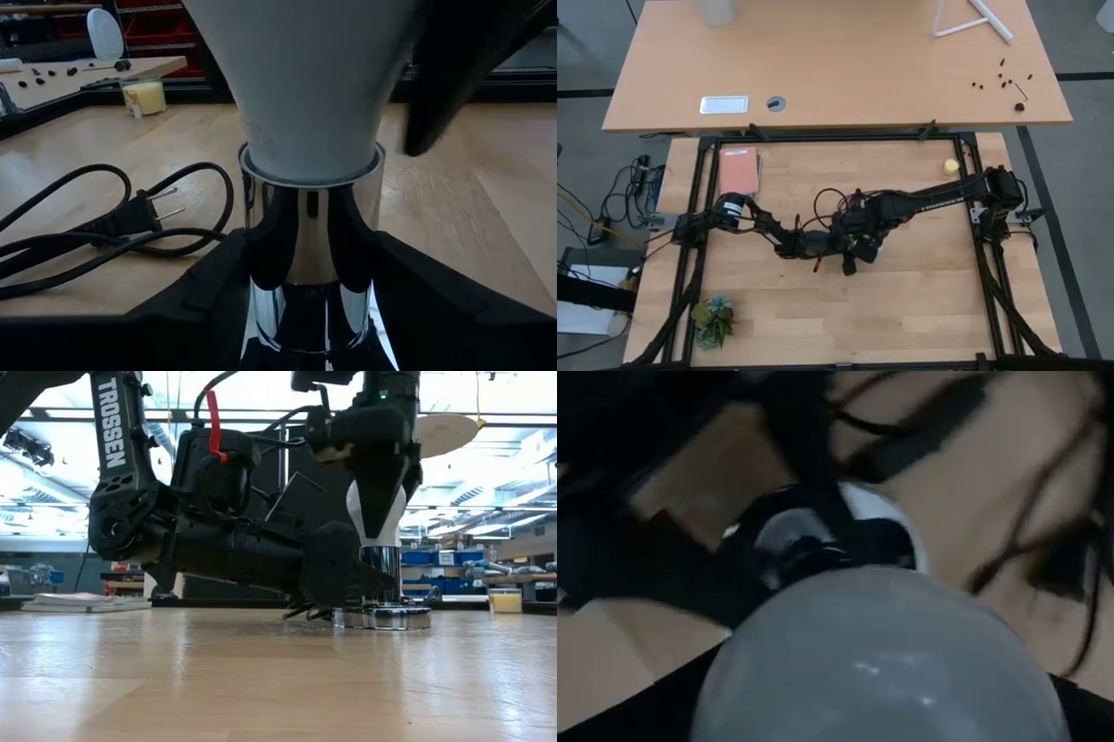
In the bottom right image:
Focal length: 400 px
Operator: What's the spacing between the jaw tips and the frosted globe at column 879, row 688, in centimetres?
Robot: 5.0 centimeters
